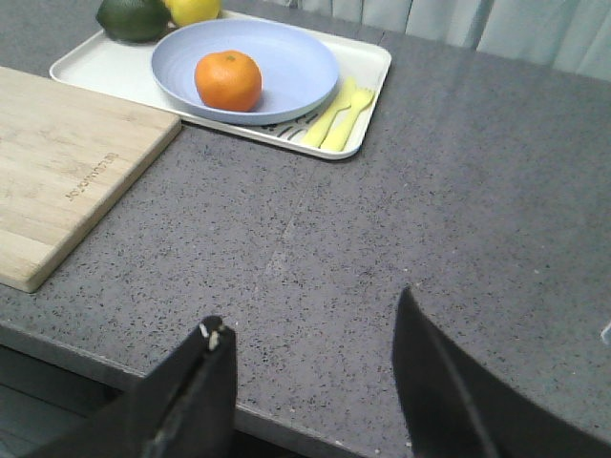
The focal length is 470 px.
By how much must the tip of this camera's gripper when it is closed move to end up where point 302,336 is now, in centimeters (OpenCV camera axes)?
(-0.3, 5.7, 23.8)

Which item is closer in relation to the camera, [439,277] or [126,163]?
[439,277]

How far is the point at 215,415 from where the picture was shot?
0.294ft

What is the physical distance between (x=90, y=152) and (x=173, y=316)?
8.04 inches

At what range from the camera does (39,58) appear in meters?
0.589

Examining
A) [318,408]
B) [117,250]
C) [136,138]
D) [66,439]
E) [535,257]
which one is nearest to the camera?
[66,439]

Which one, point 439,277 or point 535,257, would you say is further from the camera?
point 535,257

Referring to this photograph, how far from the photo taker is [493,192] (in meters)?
0.496

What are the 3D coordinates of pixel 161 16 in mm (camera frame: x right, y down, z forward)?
(-185, -264, 622)

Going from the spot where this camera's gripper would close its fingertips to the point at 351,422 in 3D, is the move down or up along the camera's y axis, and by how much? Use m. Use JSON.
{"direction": "down", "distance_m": 0.104}

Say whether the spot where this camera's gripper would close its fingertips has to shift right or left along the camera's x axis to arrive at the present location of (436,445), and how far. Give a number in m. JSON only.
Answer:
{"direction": "right", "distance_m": 0.019}

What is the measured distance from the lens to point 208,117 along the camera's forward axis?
1.678 feet

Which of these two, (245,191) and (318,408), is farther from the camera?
(245,191)

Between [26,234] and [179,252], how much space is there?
0.122m

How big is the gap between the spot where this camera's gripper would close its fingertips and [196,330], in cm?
3.1

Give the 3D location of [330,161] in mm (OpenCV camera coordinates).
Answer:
(30, -60, 505)

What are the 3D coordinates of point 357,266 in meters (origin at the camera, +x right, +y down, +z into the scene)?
(0.048, 0.042, 0.406)

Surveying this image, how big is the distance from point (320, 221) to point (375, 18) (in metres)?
0.462

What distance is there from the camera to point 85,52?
1.983ft

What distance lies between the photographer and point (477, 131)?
576 millimetres

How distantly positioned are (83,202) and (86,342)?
132mm

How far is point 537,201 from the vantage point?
491 millimetres

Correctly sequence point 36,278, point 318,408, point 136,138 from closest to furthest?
point 318,408 → point 36,278 → point 136,138

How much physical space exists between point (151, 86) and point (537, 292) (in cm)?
47.4

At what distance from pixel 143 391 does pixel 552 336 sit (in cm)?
37.8

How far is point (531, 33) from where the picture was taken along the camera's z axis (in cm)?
69.3

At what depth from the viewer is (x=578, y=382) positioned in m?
0.350
